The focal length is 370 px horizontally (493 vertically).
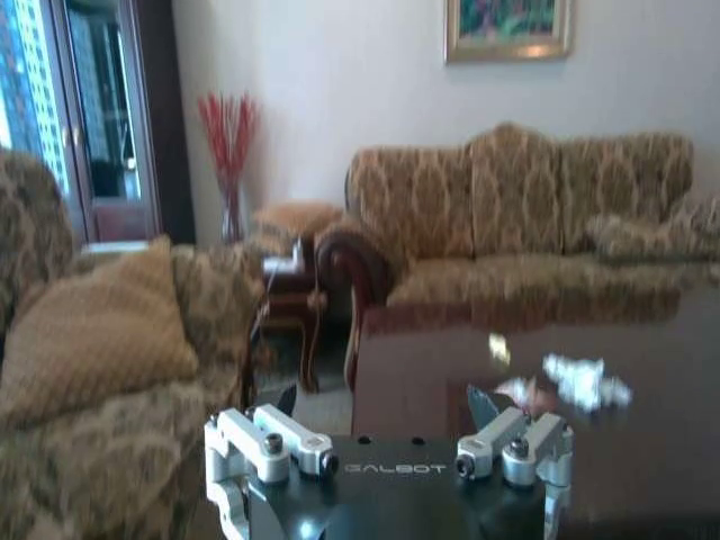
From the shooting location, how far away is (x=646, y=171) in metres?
2.17

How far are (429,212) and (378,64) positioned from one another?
0.87m

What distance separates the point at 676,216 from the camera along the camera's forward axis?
6.942ft

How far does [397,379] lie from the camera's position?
0.81 m

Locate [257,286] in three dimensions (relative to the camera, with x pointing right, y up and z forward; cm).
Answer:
(-36.7, -3.8, 124.3)

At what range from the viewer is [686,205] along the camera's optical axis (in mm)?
2103

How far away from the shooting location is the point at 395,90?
2.50 m

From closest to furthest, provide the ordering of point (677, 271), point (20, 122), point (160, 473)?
point (160, 473) → point (677, 271) → point (20, 122)

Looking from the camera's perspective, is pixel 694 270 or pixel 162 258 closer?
pixel 162 258

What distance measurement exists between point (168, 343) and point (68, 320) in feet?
0.89

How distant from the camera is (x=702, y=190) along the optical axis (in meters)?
2.44

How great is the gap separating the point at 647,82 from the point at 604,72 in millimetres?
286

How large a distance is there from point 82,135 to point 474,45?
2516mm

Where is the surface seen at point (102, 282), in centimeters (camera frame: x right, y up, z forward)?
(-78.4, -2.7, 108.3)

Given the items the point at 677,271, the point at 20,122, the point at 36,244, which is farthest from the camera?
the point at 20,122

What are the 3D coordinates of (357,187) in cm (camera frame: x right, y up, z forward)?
(-4.5, 39.3, 227.4)

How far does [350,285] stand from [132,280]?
900 mm

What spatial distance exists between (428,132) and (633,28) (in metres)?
1.42

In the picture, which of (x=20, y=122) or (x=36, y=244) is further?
(x=20, y=122)

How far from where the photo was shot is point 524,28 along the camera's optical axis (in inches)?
94.71

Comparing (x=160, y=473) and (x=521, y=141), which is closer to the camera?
(x=160, y=473)

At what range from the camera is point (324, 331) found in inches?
74.43

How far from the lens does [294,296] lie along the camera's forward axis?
1.83 meters
